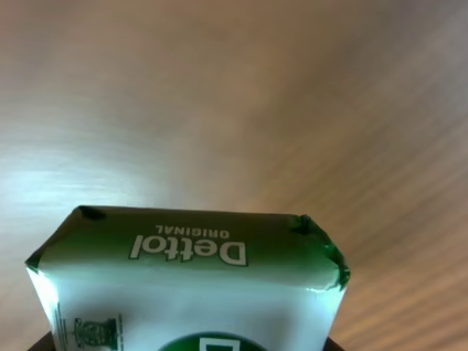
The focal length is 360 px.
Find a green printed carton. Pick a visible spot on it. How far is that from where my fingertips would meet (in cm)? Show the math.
Where the fingertips would meet: pixel (194, 329), depth ≈ 9.5 cm
Green printed carton: pixel (190, 296), depth ≈ 5.8 cm
Forward = object depth - fingertip depth = 5.8 - 9.5 = -3.7 cm
Right of the fingertips ≈ -0.1 cm
Down from the fingertips ≈ -1.9 cm
Total distance = √(forward² + right² + down²) = √((-3.7)² + (-0.1)² + (-1.9)²) = 4.2 cm
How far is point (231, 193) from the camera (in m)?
0.153
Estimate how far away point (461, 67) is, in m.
0.114
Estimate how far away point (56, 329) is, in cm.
6.5
